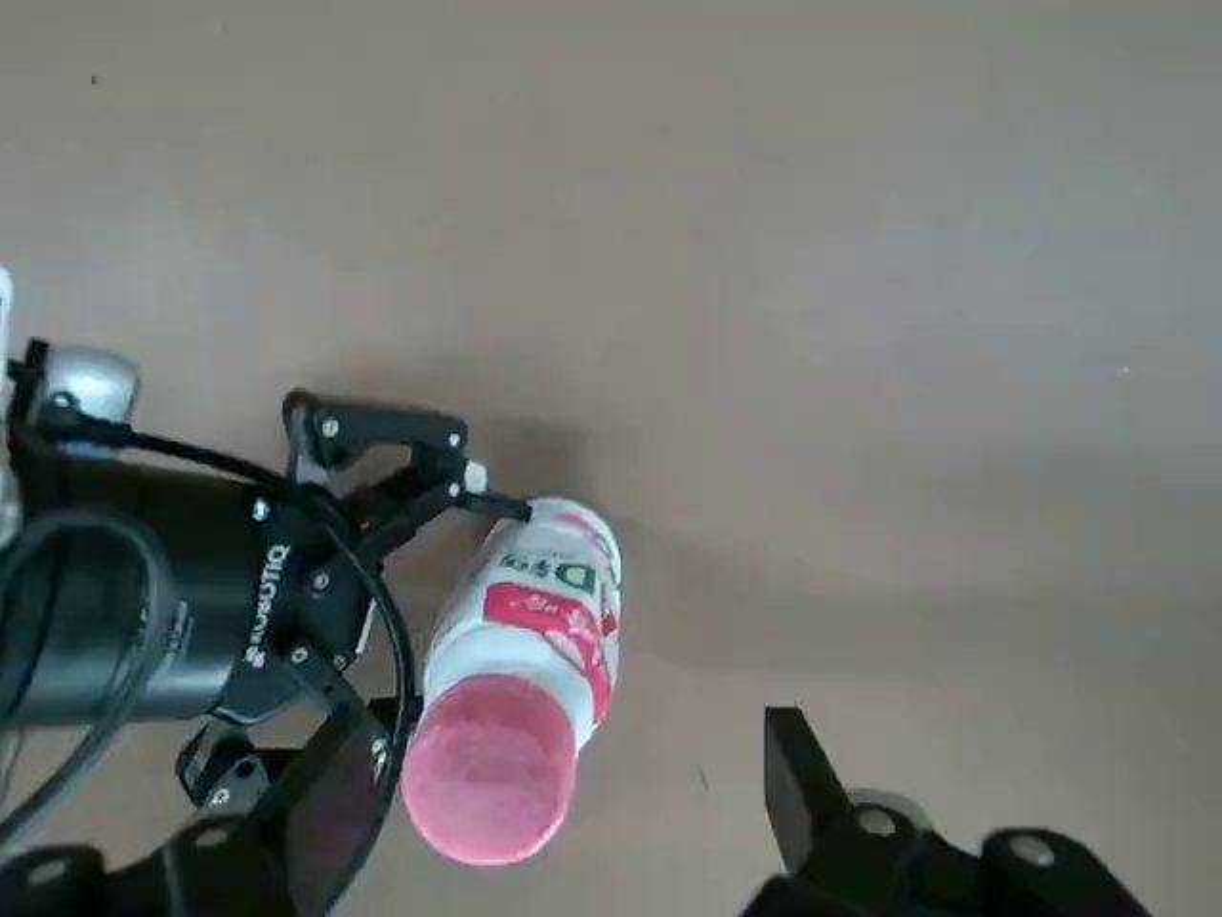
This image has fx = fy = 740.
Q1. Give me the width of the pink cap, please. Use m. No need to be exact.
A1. Roughly 0.04 m

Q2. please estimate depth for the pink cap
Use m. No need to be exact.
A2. Roughly 0.17 m

